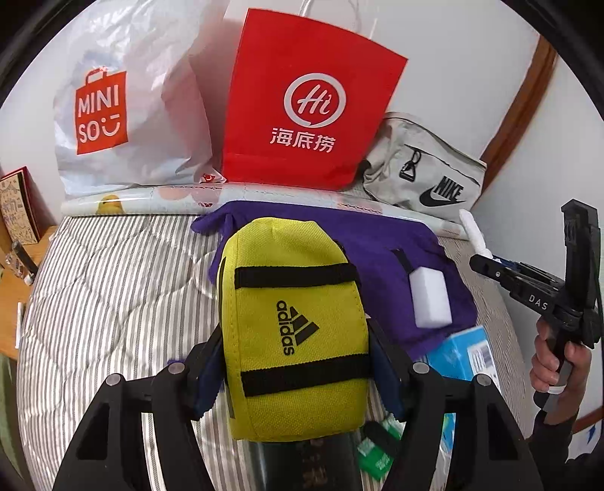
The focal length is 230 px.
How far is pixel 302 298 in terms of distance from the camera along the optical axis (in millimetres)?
102

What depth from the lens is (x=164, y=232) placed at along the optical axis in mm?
259

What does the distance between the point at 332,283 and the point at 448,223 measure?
1.453 ft

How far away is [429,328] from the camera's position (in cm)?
26.3

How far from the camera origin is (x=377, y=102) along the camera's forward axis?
0.867ft

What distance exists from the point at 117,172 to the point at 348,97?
1.044 ft

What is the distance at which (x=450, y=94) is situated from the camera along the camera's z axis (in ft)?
1.118

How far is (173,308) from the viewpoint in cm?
21.2

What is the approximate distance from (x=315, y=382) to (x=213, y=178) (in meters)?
0.321

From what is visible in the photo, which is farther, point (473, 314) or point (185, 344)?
point (473, 314)

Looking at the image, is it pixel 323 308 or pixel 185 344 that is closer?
pixel 323 308

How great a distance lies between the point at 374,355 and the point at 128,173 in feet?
1.030

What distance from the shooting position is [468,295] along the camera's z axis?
28.0cm

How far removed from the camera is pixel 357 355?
0.094 m

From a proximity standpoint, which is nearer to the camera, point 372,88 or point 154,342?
point 154,342

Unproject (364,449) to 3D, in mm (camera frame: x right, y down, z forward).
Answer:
(66, 189, 170)

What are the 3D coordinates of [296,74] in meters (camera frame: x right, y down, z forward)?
(-0.003, -0.234, 0.219)

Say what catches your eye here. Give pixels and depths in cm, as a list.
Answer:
- striped bed (113, 302): 18.9 cm
- white Miniso plastic bag (125, 113): 15.6 cm
- red paper bag (306, 106): 26.0 cm
- green packet (378, 450): 17.0 cm
- blue box (464, 355): 20.2 cm
- white sponge block (430, 298): 26.6 cm
